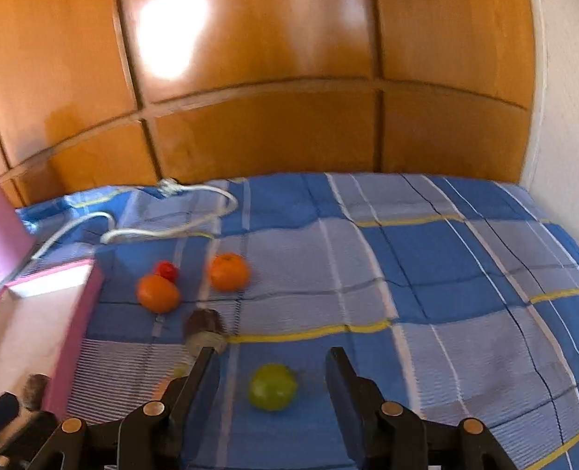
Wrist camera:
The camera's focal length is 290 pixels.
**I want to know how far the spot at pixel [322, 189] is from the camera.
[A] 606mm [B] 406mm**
[B]

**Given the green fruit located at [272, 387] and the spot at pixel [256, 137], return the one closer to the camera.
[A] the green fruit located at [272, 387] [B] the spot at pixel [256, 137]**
[A]

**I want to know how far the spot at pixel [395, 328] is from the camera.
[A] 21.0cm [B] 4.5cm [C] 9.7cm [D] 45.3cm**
[A]

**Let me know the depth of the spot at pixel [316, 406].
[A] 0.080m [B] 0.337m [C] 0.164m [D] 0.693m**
[C]

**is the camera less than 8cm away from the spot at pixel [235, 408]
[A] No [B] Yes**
[A]

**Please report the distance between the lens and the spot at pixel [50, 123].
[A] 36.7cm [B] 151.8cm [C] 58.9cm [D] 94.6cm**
[A]

